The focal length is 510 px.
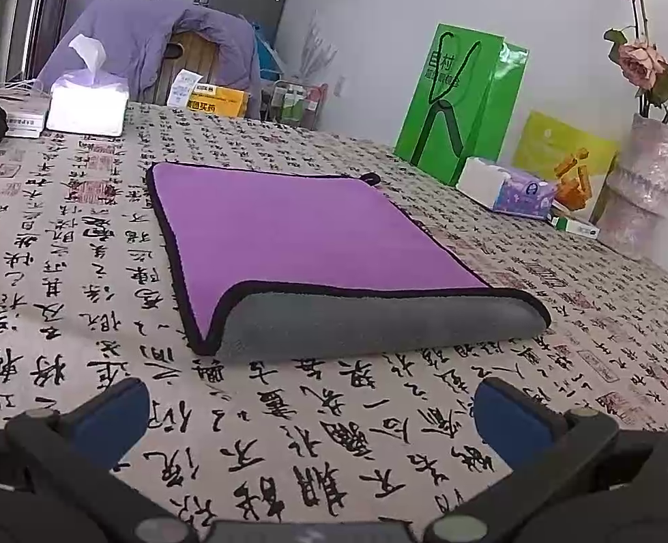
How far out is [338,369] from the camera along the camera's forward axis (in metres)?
0.308

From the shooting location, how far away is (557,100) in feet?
3.590

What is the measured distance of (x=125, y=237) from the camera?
378 mm

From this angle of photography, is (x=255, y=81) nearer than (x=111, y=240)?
No

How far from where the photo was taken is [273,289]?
0.306m

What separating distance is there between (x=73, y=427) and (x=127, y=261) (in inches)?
10.84

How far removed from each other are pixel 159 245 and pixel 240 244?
6.7cm

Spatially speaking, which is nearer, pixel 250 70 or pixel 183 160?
pixel 183 160

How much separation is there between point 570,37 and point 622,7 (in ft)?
0.562

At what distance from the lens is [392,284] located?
43.0 centimetres

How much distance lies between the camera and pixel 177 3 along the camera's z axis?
1108 millimetres

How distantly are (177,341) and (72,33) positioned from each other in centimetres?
112.9

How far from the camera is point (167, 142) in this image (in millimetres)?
636

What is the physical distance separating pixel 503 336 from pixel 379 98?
1671 millimetres

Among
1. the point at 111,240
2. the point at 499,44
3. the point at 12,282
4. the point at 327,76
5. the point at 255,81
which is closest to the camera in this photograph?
the point at 12,282

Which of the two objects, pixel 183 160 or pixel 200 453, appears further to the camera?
pixel 183 160

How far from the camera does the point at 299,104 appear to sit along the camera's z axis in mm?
2263

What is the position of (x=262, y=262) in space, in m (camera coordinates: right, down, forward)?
(-0.056, -0.007, 0.398)

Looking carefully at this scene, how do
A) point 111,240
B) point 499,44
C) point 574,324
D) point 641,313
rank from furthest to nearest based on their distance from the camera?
1. point 499,44
2. point 641,313
3. point 574,324
4. point 111,240

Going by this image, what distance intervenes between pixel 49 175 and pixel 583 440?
496 millimetres

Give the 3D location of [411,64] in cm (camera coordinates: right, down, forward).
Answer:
(28.0, -73.4, 170.3)

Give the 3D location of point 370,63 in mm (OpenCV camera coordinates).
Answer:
(156, -850, 1968)

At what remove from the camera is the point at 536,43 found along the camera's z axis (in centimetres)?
115.3
